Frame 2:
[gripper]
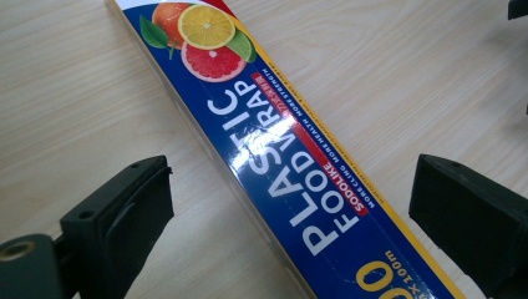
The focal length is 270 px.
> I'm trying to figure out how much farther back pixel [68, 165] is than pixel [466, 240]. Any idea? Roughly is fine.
87 millimetres.
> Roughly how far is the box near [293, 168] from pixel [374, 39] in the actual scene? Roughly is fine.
169 millimetres.
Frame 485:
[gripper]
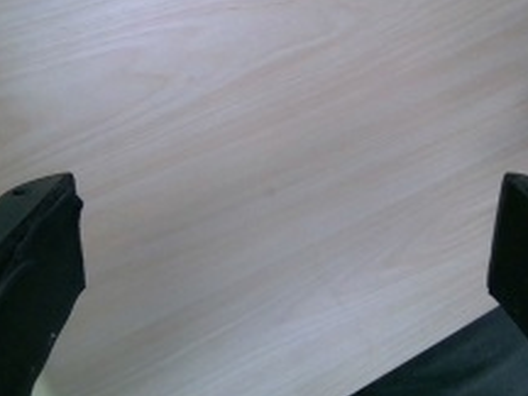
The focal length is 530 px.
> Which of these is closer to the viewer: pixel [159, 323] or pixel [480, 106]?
Pixel [159, 323].
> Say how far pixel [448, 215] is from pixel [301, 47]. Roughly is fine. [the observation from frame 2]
170 millimetres.
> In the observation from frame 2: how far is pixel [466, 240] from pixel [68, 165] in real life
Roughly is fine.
193 millimetres.
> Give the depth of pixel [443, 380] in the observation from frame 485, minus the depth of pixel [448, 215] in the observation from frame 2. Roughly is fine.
432 millimetres.
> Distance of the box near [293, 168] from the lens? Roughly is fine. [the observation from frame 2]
121 millimetres.
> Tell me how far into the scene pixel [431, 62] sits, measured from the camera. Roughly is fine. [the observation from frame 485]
372 millimetres.
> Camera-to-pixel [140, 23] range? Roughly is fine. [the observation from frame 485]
295 millimetres.
